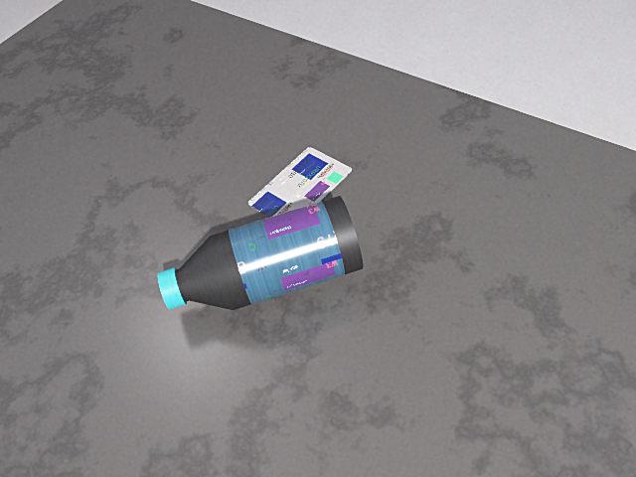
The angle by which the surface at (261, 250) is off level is 25 degrees.
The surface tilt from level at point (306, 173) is 0 degrees.
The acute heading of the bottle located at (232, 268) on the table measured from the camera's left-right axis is 16 degrees.
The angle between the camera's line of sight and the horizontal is 51 degrees.
